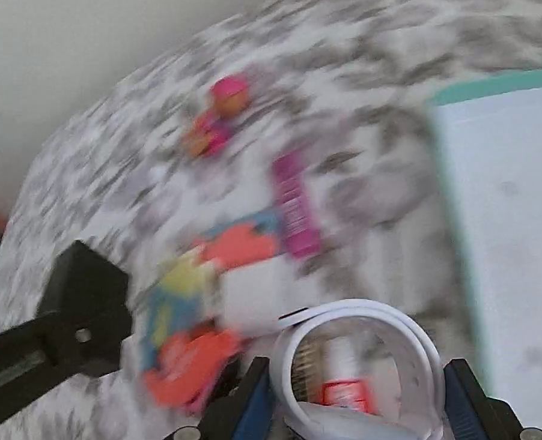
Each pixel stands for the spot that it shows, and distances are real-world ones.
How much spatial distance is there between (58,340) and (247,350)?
0.401ft

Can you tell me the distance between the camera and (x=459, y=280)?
0.18 meters

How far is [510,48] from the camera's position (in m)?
0.22

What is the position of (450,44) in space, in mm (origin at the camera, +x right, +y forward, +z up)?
(137, 255, 151)

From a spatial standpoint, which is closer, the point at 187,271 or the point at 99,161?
the point at 187,271

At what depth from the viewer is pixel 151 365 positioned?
0.722 ft

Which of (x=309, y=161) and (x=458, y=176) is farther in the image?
(x=309, y=161)

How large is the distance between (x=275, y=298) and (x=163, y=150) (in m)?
0.24

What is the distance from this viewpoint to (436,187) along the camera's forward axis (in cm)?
20.8

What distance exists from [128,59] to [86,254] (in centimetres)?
58.0

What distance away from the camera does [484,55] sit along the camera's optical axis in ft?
0.77

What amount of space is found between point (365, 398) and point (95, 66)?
0.73 metres

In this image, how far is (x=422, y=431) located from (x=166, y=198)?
0.31 m

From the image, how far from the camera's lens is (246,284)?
218 mm

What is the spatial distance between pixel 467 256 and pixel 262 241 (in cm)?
12.4

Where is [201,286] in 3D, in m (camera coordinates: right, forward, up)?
(-0.043, 0.223, -0.040)

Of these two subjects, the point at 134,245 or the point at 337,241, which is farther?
the point at 134,245

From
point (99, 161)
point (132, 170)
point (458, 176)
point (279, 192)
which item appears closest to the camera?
point (458, 176)

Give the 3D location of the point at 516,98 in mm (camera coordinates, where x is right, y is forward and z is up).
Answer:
(149, 189, 84)

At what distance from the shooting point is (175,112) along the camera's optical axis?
425mm

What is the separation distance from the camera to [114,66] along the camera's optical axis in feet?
2.07

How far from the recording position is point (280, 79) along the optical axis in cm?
34.1

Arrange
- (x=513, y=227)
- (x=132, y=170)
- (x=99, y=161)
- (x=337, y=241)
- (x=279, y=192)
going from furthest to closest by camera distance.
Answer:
(x=99, y=161)
(x=132, y=170)
(x=279, y=192)
(x=337, y=241)
(x=513, y=227)
